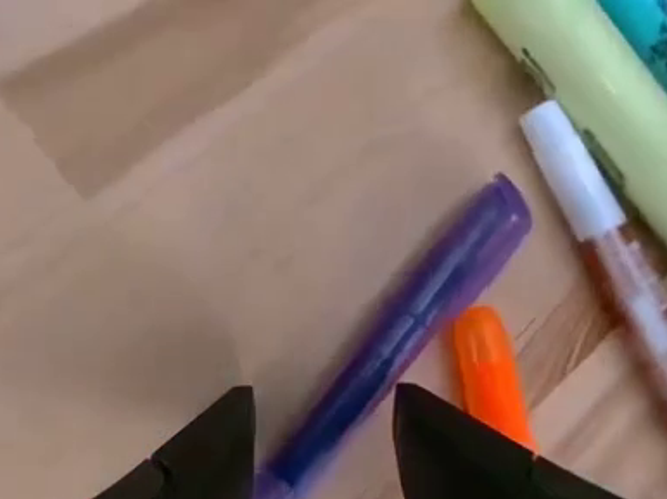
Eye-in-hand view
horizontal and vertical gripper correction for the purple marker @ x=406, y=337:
right 1.7 cm and up 1.1 cm
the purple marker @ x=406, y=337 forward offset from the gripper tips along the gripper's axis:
0.9 cm
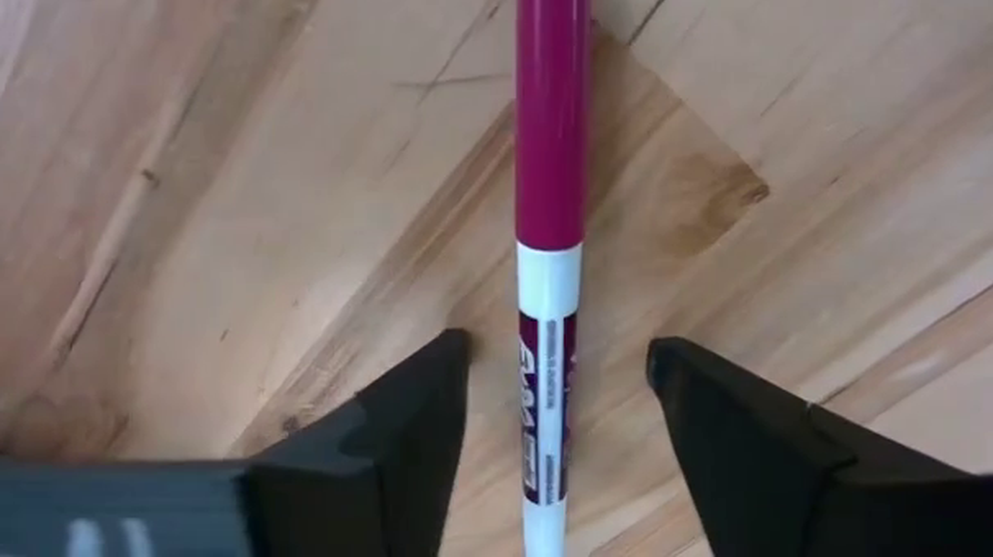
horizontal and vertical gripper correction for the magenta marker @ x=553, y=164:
left 0.7 cm and up 4.5 cm
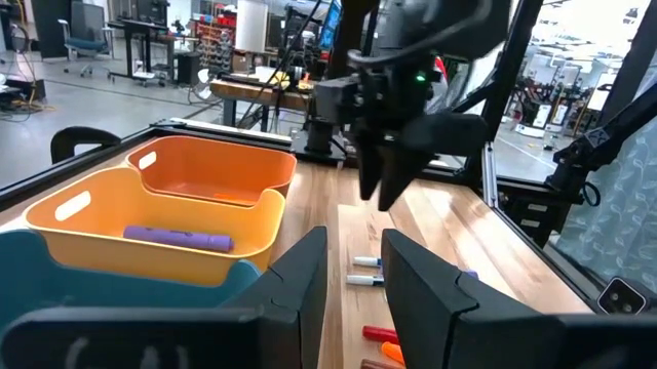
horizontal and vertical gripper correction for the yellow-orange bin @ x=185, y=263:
left 12.8 cm and down 9.4 cm
